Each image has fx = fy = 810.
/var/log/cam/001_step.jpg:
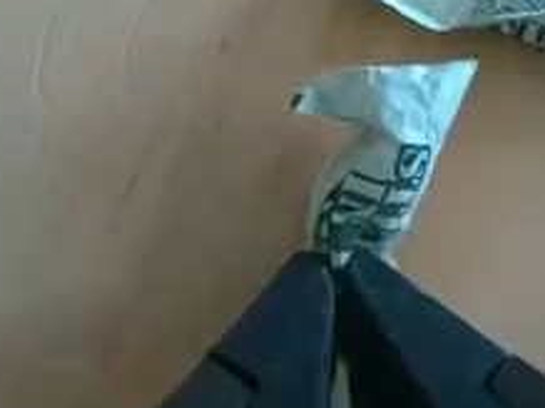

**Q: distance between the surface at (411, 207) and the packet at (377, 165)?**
9 millimetres.

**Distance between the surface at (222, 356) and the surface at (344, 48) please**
64 millimetres.

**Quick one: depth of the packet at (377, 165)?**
108 millimetres.

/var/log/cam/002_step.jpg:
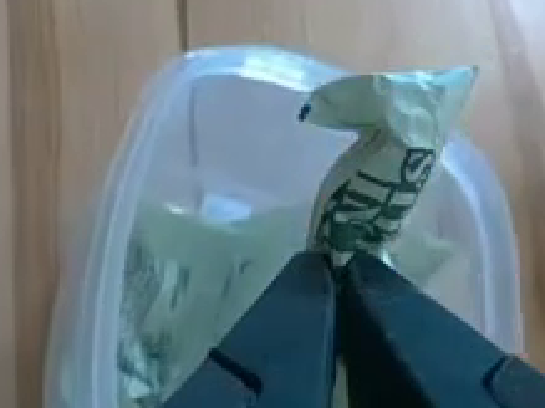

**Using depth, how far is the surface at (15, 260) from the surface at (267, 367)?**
111 millimetres.

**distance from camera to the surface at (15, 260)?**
172 millimetres.

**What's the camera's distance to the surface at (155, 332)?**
174 millimetres.

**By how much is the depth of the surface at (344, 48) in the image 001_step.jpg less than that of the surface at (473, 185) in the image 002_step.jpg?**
46 millimetres.

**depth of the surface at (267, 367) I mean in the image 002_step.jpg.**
75 millimetres.

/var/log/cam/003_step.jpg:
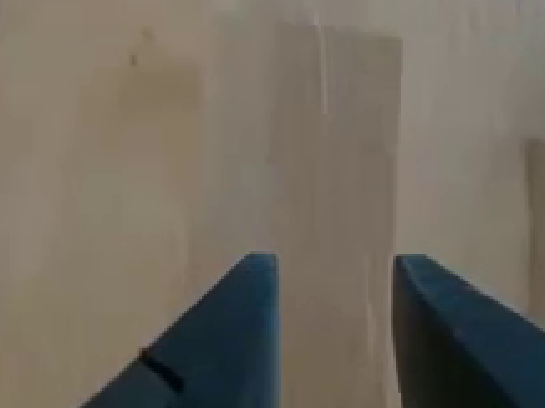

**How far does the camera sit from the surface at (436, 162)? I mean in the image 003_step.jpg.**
180 millimetres.

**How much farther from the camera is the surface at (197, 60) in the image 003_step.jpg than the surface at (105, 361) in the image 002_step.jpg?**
48 millimetres.

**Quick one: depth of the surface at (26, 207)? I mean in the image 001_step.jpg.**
110 millimetres.

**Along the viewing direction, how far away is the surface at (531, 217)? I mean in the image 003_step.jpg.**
182 millimetres.

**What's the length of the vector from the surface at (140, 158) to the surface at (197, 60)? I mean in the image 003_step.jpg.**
24 millimetres.

